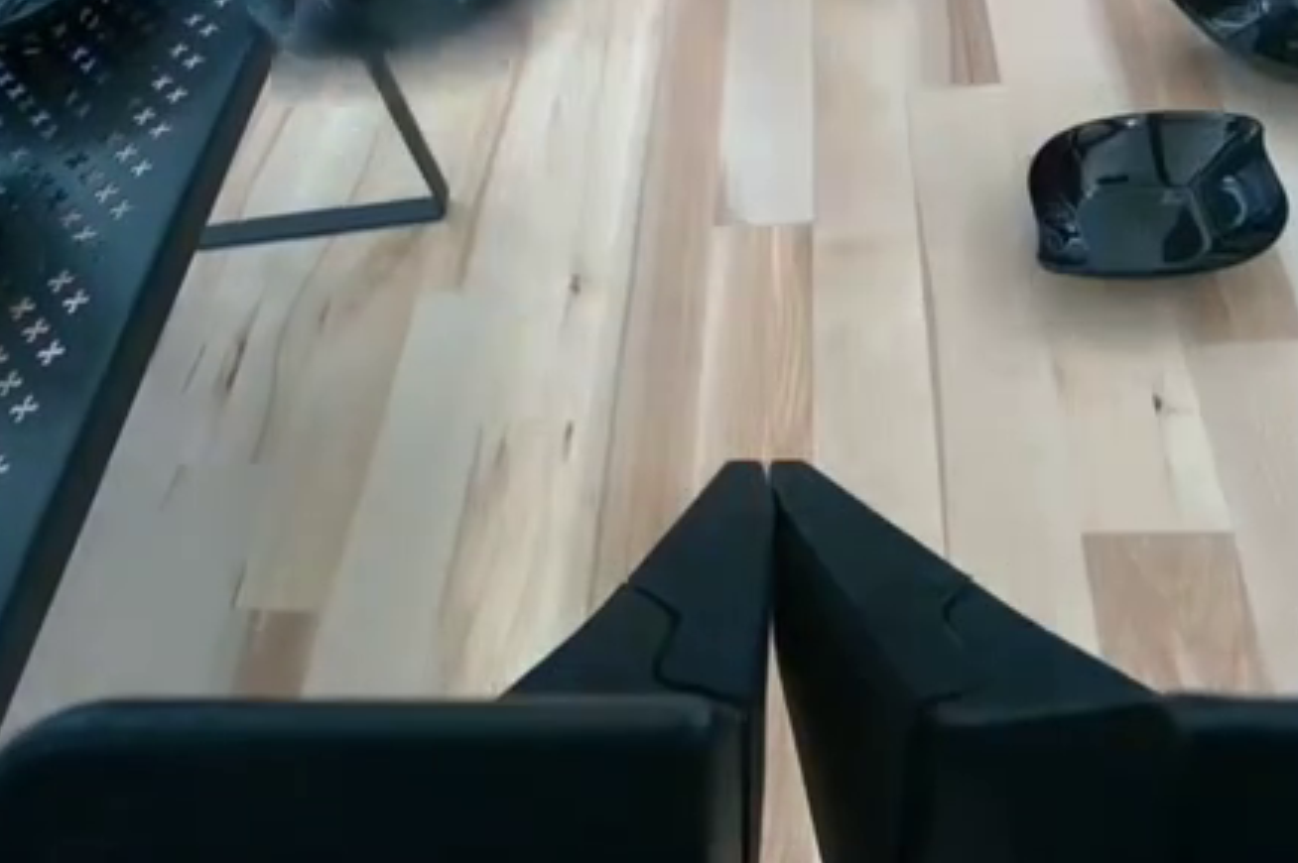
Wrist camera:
1. How broad is the loose plates?
1: 8.9 cm 2: 17.2 cm
1
